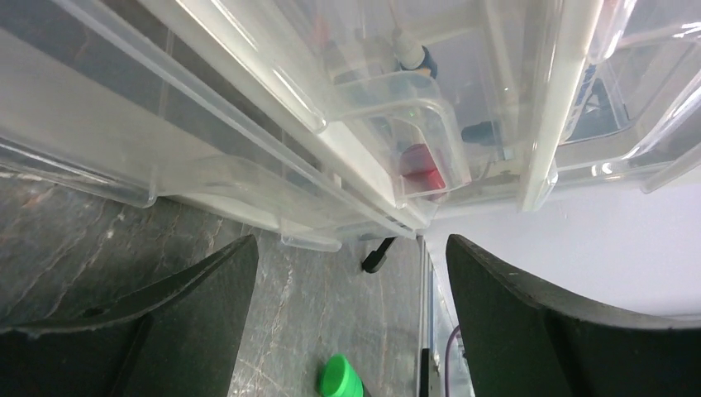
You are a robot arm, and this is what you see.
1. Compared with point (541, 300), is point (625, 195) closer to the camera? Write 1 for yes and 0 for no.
0
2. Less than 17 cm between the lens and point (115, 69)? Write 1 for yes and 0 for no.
1
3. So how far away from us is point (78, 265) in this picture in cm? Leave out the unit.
10.3
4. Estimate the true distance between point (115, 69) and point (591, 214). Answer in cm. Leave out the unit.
64.4
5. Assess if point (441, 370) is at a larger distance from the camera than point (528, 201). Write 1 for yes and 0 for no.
1
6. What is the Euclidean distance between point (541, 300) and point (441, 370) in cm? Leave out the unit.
51.2
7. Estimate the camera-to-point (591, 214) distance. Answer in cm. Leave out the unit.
56.8
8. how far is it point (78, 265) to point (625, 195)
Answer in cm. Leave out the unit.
66.3
